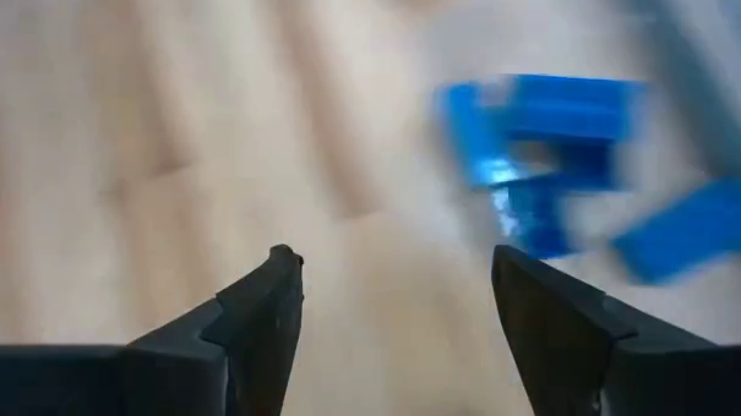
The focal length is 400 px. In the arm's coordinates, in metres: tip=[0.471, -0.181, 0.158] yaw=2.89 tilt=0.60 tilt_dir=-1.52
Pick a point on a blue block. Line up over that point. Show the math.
Blue block: pixel (692, 231)
Going straight down, the gripper lands at: (422, 276)
Offset right in the image ≈ 0.142 m
Offset up in the image ≈ 0.022 m
Image right, in the arm's axes = (cos(yaw), sin(yaw)) = (cos(2.89), sin(2.89)) = (-0.969, 0.249)
Image up, in the arm's axes = (-sin(yaw), cos(yaw)) = (-0.249, -0.969)
Move = offset right × image right + offset up × image up = 0.142 × (-0.969, 0.249) + 0.022 × (-0.249, -0.969) = (-0.143, 0.014) m
Goal = tip + move = (0.471, -0.181) + (-0.143, 0.014) = (0.328, -0.167) m
Distance to move = √((-0.143)² + 0.014²) = 0.144 m
Lined up already (within 0.02 m)? 0.144 ≥ 0.02, so no
